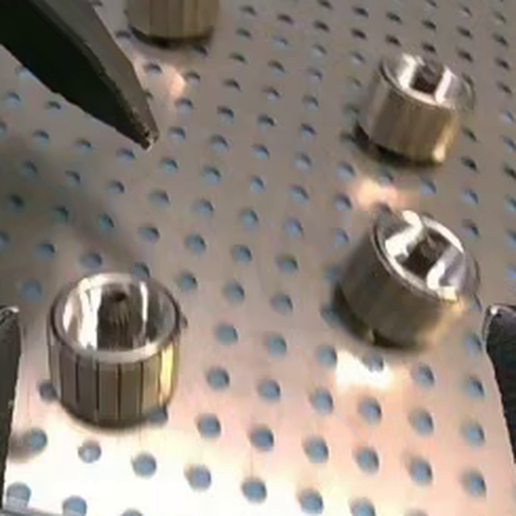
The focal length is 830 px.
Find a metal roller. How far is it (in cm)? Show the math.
Position in the image: (116, 319)
Edges: (114, 272), (114, 426)
Span in the image = 426 - 272 = 154 px
Actual span ≈ 4.1 cm
Depth = focal length · actual span / span in the image = 830 · 4.1 / 154 = 22.1 cm
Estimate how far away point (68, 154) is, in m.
0.280
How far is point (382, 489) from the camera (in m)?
0.223
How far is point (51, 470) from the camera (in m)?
0.215
